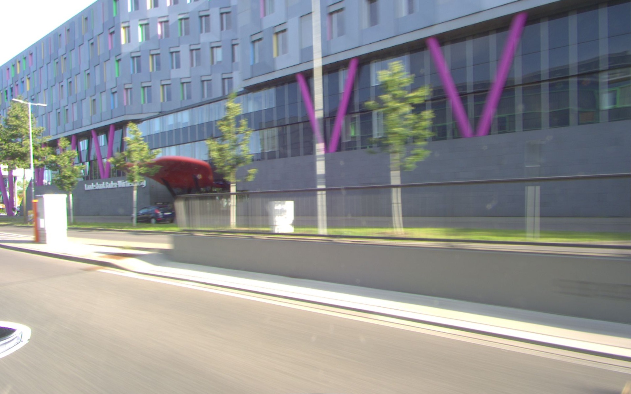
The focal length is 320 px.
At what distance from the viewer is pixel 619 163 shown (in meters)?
16.9

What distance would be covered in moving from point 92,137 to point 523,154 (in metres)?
54.6

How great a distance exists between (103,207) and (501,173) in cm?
4747

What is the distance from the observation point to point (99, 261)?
27.6ft

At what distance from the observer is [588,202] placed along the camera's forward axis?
57.6 ft

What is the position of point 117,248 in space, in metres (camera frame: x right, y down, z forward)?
(-6.23, 1.36, 10.13)

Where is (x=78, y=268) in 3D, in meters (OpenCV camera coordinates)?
(-5.86, 1.56, 7.96)

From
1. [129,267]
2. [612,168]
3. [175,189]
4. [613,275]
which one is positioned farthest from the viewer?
[175,189]

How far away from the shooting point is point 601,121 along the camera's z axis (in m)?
18.1

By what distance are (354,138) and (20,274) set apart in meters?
26.8

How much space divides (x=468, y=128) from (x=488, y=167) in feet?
8.99

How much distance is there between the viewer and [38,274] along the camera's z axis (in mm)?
7126

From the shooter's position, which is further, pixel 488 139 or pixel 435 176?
pixel 435 176

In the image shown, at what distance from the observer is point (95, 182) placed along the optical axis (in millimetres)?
45436

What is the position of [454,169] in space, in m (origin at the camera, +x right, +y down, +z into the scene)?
(9.03, -2.08, 21.03)

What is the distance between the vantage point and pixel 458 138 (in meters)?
21.9

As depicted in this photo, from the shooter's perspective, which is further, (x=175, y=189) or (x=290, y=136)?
(x=175, y=189)

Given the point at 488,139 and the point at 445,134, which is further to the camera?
the point at 445,134

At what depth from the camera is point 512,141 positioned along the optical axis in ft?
63.4

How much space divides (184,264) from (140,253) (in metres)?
1.96

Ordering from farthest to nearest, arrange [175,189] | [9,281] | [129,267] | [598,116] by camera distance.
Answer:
[175,189] → [598,116] → [129,267] → [9,281]

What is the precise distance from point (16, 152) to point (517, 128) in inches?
1698

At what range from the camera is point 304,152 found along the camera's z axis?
92.5 feet
